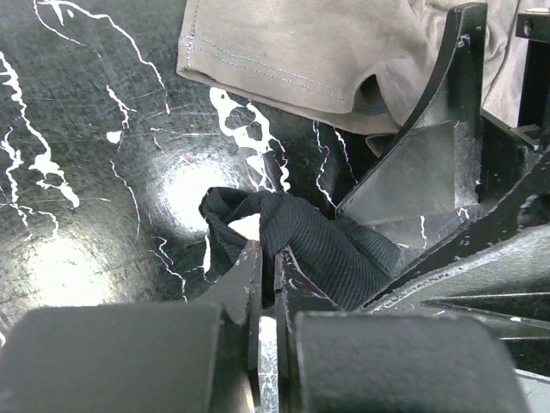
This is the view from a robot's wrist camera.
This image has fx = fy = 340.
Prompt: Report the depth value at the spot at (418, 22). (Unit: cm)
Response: Maybe 19.6 cm.

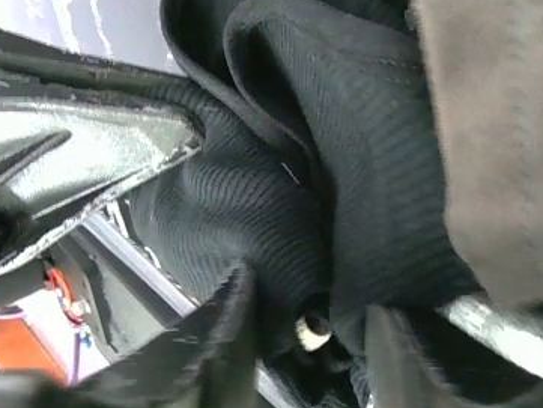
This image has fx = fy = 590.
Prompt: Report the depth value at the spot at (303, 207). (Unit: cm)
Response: Maybe 13.7 cm.

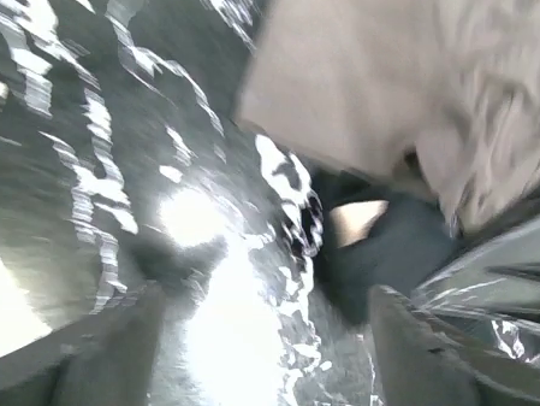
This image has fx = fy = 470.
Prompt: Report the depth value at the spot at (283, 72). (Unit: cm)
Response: Maybe 26.1 cm.

